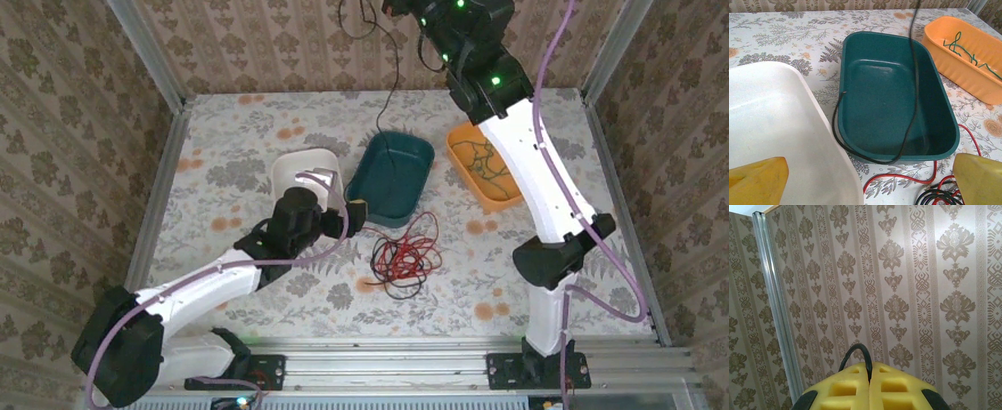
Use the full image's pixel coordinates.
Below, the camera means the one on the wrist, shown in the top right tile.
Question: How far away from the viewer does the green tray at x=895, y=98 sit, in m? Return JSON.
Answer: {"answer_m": 0.317}

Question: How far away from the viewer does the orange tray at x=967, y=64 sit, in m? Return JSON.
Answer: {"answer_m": 0.319}

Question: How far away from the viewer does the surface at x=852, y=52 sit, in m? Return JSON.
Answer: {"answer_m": 0.332}

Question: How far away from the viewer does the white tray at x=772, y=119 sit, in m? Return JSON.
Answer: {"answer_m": 0.250}

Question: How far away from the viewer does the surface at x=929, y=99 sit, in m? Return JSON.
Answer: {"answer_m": 0.289}

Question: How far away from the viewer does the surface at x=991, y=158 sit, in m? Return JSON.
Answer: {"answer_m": 0.282}

